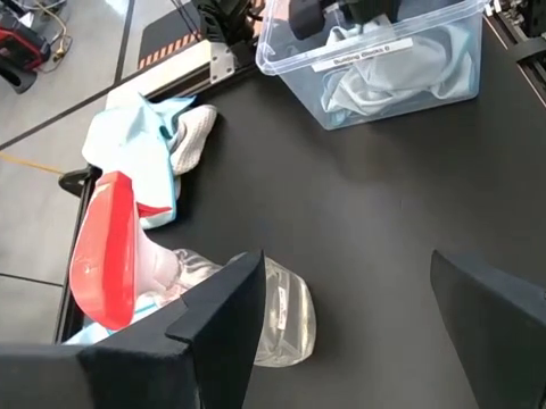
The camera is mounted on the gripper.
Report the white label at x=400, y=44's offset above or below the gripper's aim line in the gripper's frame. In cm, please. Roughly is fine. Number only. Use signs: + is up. 8
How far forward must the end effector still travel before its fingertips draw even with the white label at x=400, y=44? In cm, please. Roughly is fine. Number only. 31
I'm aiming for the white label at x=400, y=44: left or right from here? right
